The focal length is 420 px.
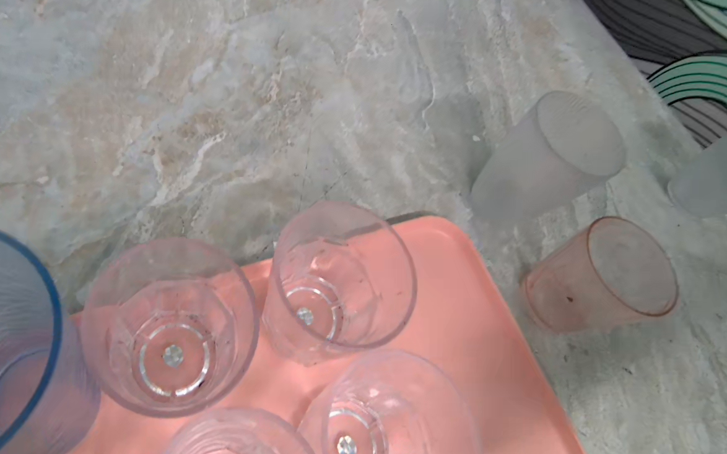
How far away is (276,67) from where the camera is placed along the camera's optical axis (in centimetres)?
41.2

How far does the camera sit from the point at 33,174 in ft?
0.892

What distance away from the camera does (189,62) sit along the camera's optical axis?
373 mm

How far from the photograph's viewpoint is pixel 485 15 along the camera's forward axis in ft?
1.914

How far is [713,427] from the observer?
0.417m

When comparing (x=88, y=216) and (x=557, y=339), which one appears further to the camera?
(x=557, y=339)

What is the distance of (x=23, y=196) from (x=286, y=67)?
26.2 cm

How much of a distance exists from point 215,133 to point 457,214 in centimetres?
23.3

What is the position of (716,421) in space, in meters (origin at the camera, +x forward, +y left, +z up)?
(0.421, -0.291, -0.156)

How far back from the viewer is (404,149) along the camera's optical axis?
0.428 metres

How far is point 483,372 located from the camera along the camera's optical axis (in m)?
0.349

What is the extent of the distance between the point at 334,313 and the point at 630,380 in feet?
0.874

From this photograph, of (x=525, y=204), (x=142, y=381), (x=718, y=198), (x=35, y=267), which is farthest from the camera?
(x=718, y=198)

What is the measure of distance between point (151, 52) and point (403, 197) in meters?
0.266

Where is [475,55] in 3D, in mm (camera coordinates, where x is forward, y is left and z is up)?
(538, -124, 190)

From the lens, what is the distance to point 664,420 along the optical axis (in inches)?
15.75

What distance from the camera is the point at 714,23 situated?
2.147 feet

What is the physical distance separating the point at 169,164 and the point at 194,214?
4.8cm

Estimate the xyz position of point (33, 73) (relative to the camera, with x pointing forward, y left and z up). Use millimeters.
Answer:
(305, 277, 122)

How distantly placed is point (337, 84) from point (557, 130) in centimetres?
19.9

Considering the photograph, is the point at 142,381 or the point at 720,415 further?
the point at 720,415

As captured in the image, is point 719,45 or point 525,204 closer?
point 525,204

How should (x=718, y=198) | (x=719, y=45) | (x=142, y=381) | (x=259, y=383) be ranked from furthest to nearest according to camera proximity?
(x=719, y=45)
(x=718, y=198)
(x=259, y=383)
(x=142, y=381)
